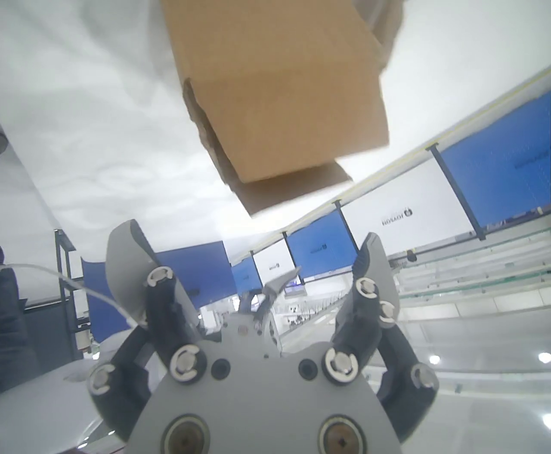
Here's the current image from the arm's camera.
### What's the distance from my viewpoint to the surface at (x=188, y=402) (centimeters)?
5.2 centimeters

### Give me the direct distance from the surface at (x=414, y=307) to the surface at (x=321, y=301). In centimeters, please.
234.8 centimeters

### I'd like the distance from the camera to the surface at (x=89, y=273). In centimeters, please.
47.0 centimeters

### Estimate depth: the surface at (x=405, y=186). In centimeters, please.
263.7 centimeters

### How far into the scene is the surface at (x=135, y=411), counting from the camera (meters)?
0.063 meters

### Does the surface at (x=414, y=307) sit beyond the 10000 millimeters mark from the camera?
no

